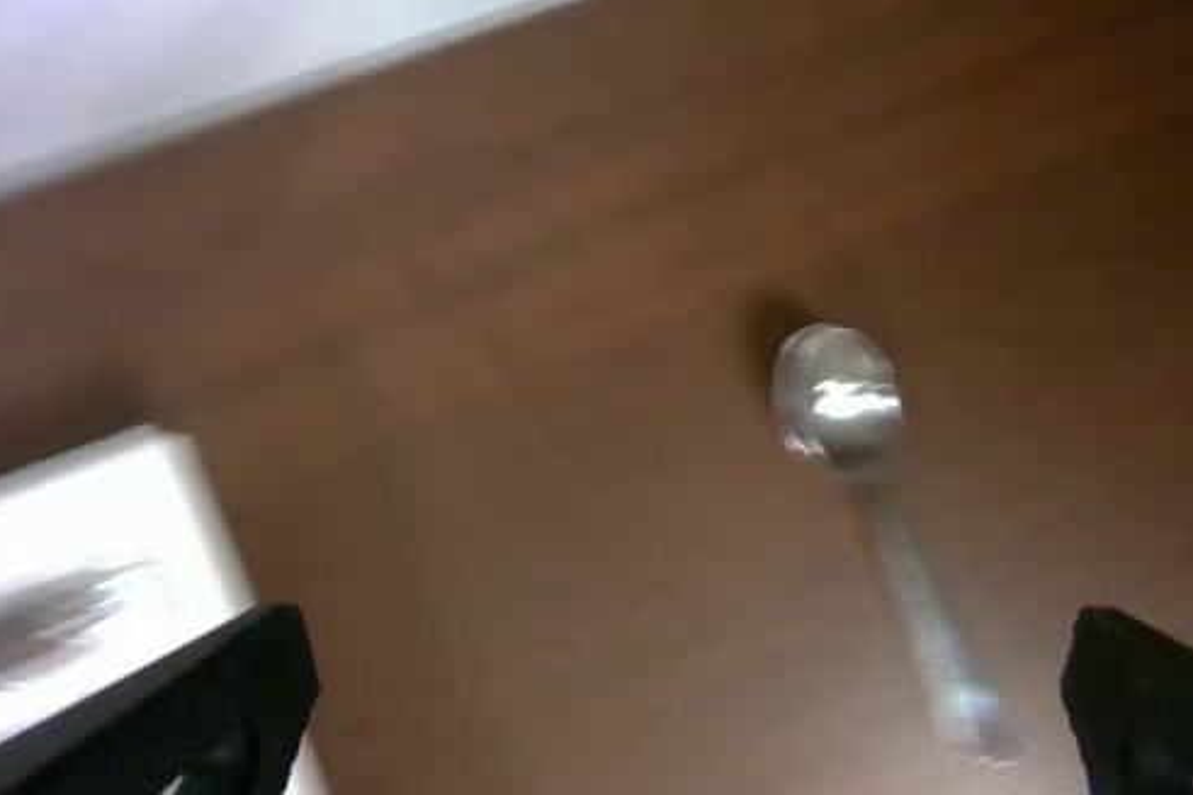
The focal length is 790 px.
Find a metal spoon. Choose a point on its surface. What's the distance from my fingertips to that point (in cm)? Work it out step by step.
Where the fingertips would meet: pixel (678, 644), depth ≈ 9.5 cm
Metal spoon: pixel (837, 390), depth ≈ 31.5 cm
Forward = object depth - fingertip depth = 31.5 - 9.5 = 22.0 cm
Right of the fingertips ≈ 6.3 cm
Down from the fingertips ≈ -2.1 cm
Straight-line distance = √(forward² + right² + down²) = √(22.0² + 6.3² + (-2.1)²) = 23.0 cm
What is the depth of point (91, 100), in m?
0.286
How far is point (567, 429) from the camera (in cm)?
31.8
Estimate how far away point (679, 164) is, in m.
0.341
